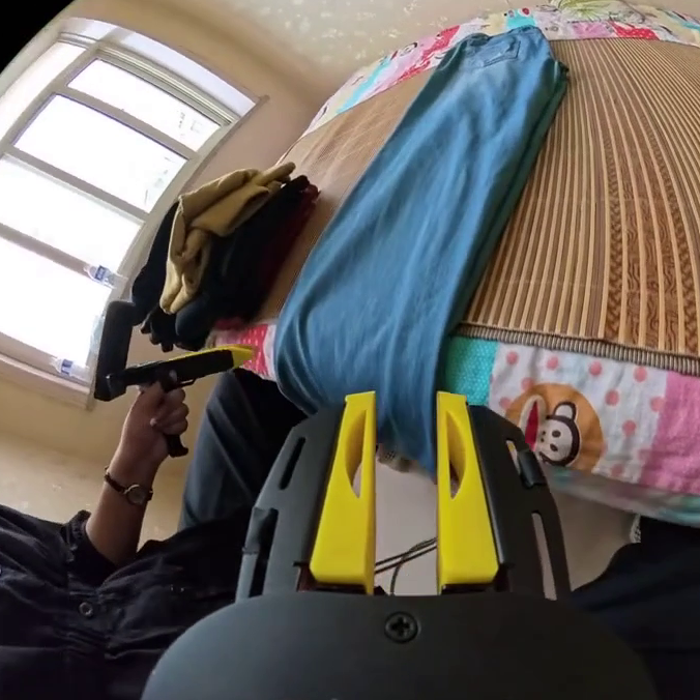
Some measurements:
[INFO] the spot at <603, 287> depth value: 14.2 cm.
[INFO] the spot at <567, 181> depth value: 19.2 cm.
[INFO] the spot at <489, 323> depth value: 18.8 cm.
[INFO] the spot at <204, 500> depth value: 36.4 cm.
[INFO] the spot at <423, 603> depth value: 3.9 cm.
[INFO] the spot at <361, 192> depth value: 37.7 cm.
